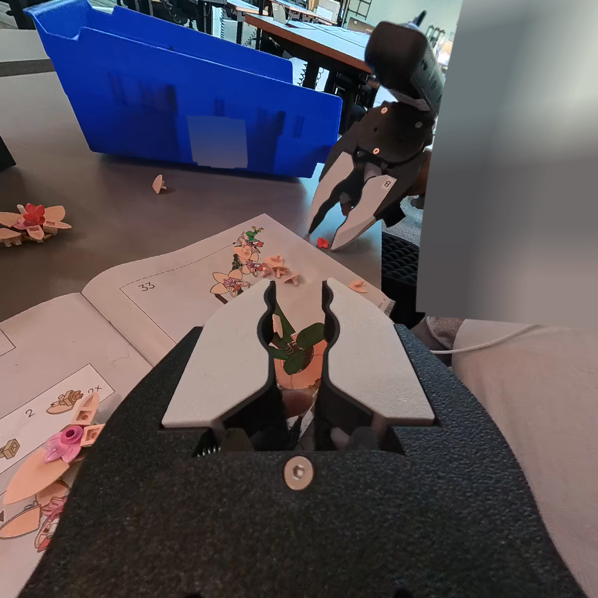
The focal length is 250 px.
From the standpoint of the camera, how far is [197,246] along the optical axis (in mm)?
235

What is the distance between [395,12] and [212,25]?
3358 mm

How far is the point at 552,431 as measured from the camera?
0.146 m

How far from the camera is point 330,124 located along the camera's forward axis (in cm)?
31.2

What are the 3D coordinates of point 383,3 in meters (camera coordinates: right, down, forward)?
(1.447, -5.062, 4.294)

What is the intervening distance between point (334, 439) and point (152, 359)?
0.411 feet

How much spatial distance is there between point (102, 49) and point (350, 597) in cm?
35.6

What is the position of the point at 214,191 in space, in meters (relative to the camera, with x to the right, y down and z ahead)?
(-0.102, -0.131, 0.303)

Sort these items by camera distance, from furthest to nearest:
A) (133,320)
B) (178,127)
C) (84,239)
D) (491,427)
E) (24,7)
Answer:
(24,7)
(178,127)
(84,239)
(133,320)
(491,427)

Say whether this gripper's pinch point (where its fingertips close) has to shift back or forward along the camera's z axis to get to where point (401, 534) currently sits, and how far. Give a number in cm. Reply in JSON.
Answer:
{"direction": "back", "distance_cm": 10.2}

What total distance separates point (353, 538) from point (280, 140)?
364 mm

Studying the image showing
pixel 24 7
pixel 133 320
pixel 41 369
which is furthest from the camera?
pixel 24 7

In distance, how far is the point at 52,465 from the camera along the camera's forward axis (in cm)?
11.0

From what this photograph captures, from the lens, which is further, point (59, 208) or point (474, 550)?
point (59, 208)

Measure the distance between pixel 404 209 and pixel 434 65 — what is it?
209.9 cm

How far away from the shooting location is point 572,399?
5.82 inches

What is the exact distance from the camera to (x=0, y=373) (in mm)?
134

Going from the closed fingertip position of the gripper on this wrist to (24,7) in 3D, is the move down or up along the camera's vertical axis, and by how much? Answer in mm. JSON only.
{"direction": "up", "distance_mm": 1767}

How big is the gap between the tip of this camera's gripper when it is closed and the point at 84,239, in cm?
19.2

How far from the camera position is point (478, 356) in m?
0.205

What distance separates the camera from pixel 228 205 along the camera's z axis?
29.1 cm

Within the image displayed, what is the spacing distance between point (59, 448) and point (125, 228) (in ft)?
0.591

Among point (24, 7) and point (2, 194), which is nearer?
point (2, 194)

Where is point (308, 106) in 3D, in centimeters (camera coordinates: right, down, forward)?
(1.1, -22.2, 29.0)

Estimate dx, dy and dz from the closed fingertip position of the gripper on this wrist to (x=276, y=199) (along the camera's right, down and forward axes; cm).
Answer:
(-3.0, -12.2, 18.4)

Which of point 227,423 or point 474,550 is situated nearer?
point 474,550

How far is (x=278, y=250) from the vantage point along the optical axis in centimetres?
26.3
